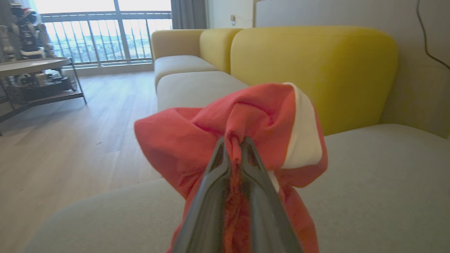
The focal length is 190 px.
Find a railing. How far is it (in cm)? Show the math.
Pixel: (99, 38)
Edges: (106, 11), (107, 62)
Size in the image = √((107 − 106)² + (62 − 11)²) = 51 px
Actual size ≈ 85.0 cm
Depth = focal length × actual size ÷ size in the image = 190 × 85.0 ÷ 51 = 316.7 cm
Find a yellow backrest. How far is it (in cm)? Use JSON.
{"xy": [336, 59], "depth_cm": 67.6}
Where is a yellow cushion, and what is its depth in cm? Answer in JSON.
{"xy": [215, 40], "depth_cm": 191.3}
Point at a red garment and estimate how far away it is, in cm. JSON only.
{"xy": [266, 112], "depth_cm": 11.2}
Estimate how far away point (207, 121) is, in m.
0.113
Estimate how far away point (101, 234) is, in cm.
30.6
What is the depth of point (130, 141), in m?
1.345
